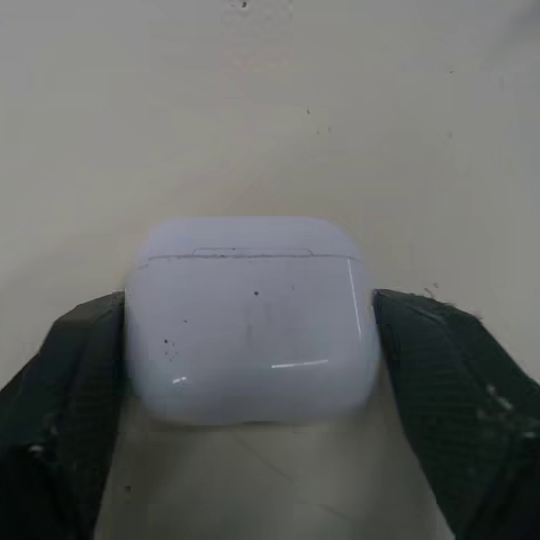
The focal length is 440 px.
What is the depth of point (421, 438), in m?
0.07
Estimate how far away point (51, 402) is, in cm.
6.3
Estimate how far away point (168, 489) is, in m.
0.09
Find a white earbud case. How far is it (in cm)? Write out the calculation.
Location: (251, 321)
Edges: (126, 323), (374, 317)
Size in the image = sqrt((374 - 126)**2 + (323 - 317)**2) = 248 px
True size ~ 4.9 cm
Distance = focal length * true size / size in the image = 440 * 4.9 / 248 = 8.7 cm
